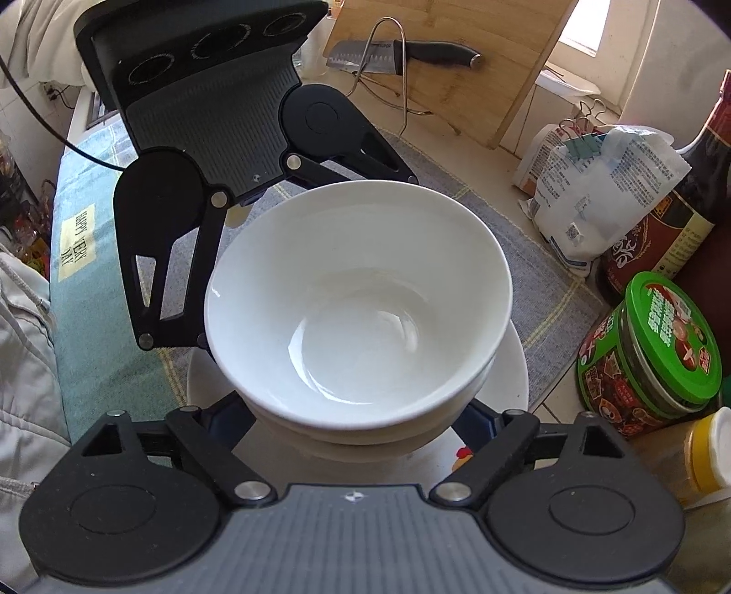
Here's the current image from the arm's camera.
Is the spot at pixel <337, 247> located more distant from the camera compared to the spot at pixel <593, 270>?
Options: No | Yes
No

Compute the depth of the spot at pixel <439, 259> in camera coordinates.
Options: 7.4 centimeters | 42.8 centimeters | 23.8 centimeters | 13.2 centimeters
13.2 centimeters

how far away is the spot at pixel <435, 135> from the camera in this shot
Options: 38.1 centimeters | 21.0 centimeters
38.1 centimeters

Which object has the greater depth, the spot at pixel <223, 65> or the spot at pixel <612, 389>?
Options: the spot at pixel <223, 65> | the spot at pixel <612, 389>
the spot at pixel <612, 389>

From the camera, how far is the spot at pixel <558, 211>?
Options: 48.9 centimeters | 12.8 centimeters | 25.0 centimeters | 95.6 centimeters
25.0 centimeters

